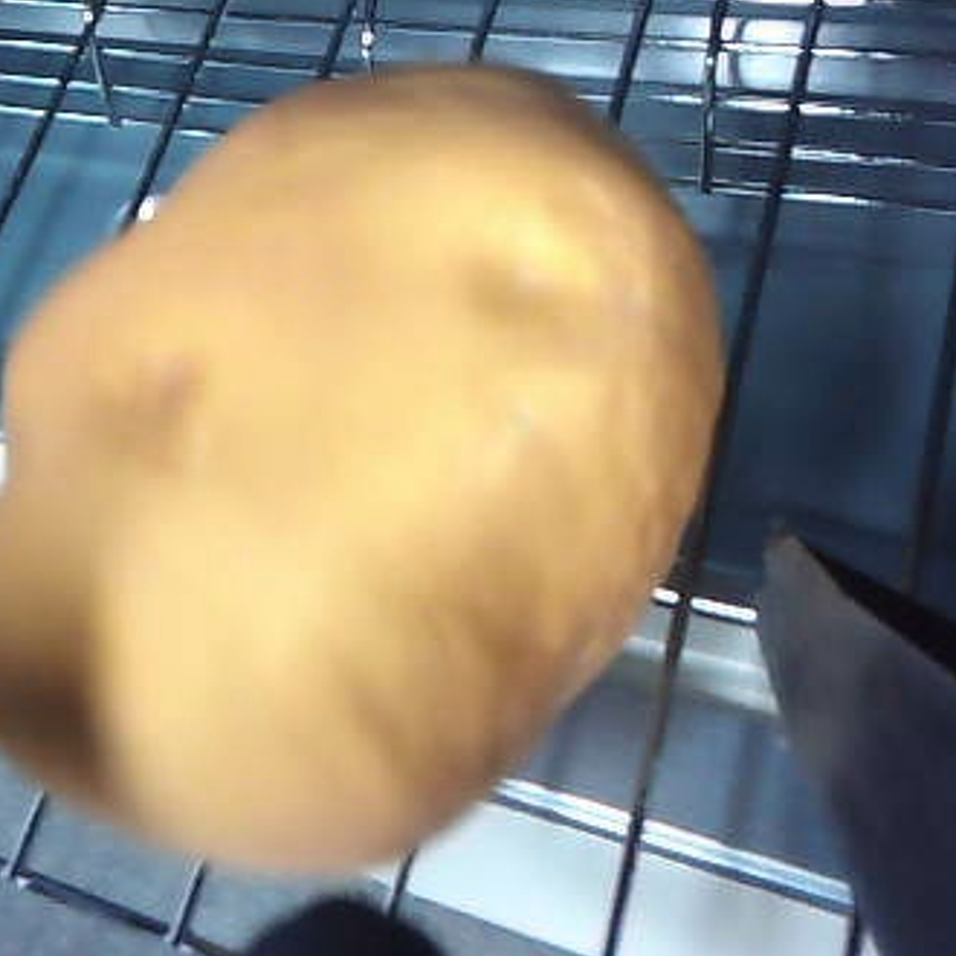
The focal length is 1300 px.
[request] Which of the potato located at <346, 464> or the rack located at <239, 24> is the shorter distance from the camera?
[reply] The potato
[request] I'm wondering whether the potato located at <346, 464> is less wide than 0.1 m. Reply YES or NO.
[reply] YES
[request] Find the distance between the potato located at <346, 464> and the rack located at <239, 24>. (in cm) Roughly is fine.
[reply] Around 19 cm
